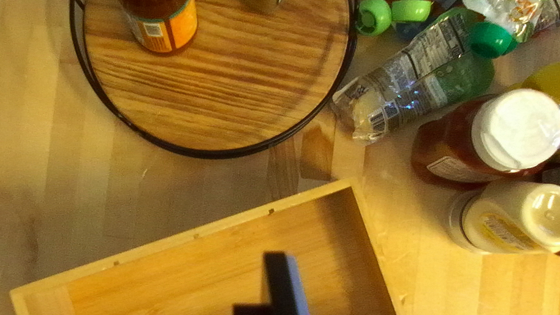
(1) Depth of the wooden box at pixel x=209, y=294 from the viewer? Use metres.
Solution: 0.550 metres
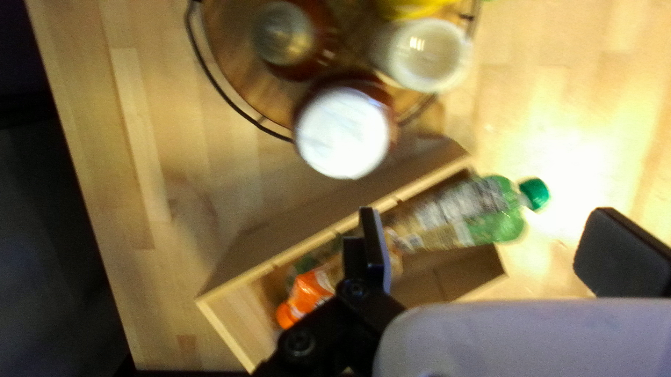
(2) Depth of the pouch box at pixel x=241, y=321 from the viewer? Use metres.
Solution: 0.362 metres
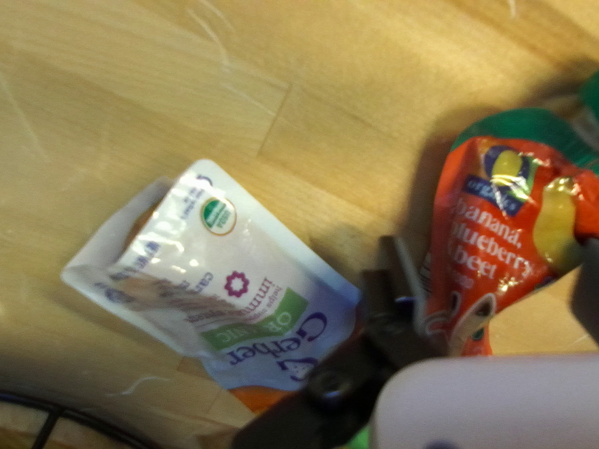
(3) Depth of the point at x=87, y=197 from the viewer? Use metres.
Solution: 0.160 metres
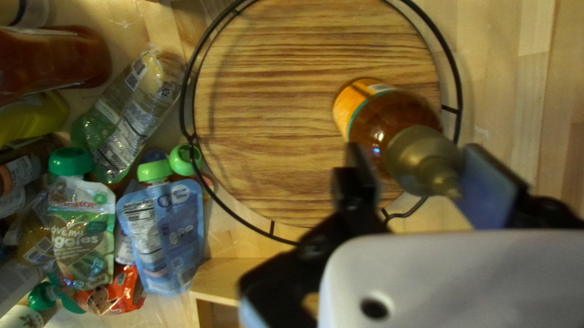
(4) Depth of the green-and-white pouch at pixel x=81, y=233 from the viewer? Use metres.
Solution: 0.308 metres
